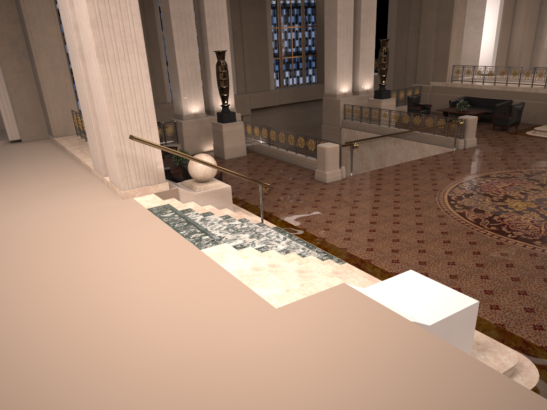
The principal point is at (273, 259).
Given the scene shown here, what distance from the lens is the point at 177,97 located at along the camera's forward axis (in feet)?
45.4

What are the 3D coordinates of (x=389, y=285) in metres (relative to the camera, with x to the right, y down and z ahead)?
(1.15, 0.27, 4.64)

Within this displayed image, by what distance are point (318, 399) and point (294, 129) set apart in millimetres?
22695

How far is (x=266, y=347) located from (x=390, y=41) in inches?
783

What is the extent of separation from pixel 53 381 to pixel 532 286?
18.5 feet

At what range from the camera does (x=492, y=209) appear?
8.68 meters

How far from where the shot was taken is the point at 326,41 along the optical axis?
16.2 meters

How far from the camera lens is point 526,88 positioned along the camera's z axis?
15553 millimetres

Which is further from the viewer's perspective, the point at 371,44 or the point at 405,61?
the point at 405,61

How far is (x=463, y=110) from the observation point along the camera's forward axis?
16008mm

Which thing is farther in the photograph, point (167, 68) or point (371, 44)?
point (167, 68)

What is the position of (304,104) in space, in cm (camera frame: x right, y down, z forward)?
(158, -795, 2419)

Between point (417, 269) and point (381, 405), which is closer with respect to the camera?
point (381, 405)

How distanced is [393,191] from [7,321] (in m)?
7.81

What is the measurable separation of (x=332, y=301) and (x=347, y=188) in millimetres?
6491

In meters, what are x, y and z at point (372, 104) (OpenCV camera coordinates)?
(3.35, -5.26, 16.01)

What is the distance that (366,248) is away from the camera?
24.3ft

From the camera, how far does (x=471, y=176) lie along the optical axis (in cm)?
1062

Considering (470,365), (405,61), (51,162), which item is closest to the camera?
(470,365)

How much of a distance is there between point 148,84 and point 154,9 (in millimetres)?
14270

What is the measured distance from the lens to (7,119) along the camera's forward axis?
1149 cm

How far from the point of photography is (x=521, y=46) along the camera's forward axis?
20142mm

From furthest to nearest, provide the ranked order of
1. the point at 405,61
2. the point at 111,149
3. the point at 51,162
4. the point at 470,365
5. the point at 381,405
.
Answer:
the point at 405,61 > the point at 51,162 > the point at 111,149 > the point at 470,365 > the point at 381,405
